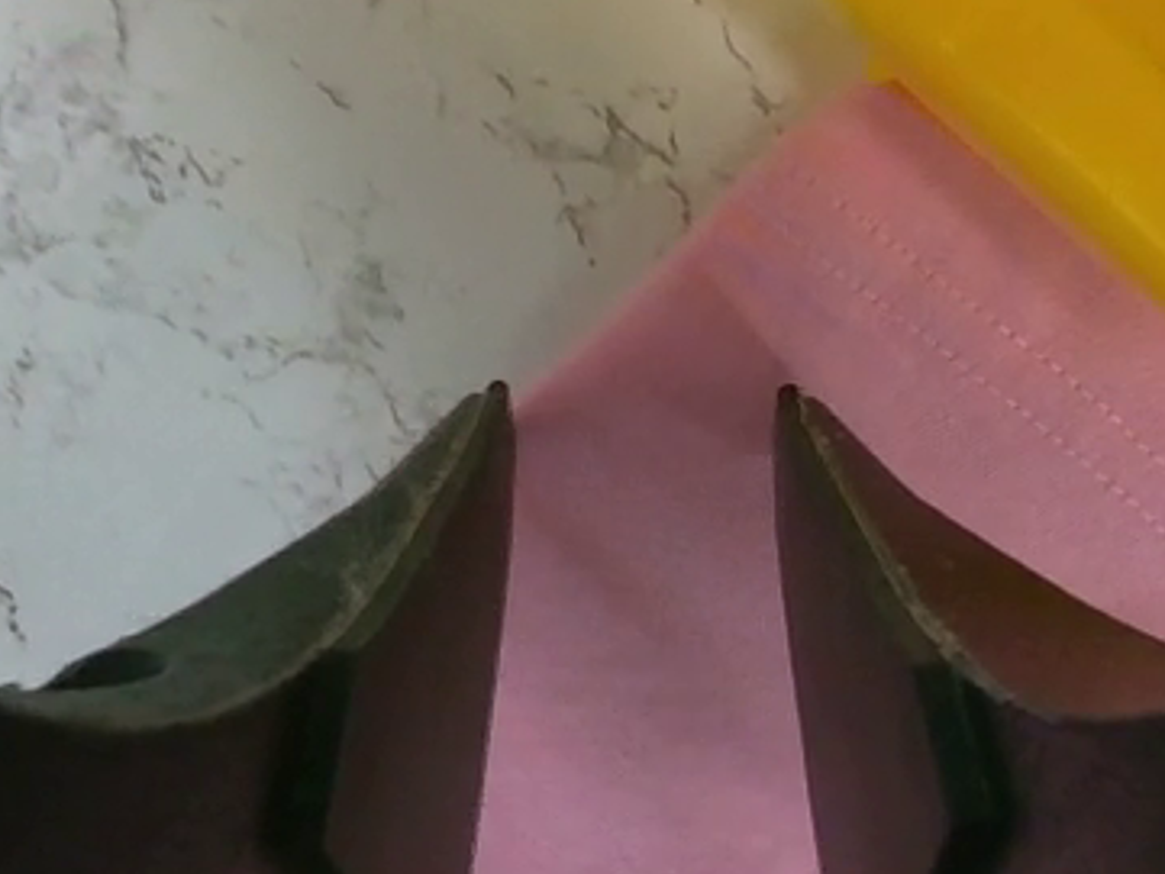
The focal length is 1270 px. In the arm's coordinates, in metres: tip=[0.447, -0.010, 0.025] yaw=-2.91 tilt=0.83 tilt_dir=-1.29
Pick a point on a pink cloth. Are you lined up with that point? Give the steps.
Pink cloth: pixel (872, 272)
Where the gripper would land if lowered straight down: (643, 415)
Offset right in the image ≈ 0.029 m
Offset up in the image ≈ 0.018 m
Image right, in the arm's axes = (cos(yaw), sin(yaw)) = (cos(-2.91), sin(-2.91)) = (-0.973, -0.230)
Image up, in the arm's axes = (-sin(yaw), cos(yaw)) = (0.230, -0.973)
Move = offset right · image right + offset up · image up = 0.029 · (-0.973, -0.230) + 0.018 · (0.230, -0.973) = (-0.024, -0.024) m
New position = tip + move = (0.447, -0.010) + (-0.024, -0.024) = (0.423, -0.034) m
Distance to move = √((-0.024)² + (-0.024)²) = 0.034 m
Lined up (within 0.02 m)? 0.034 ≥ 0.02, so no
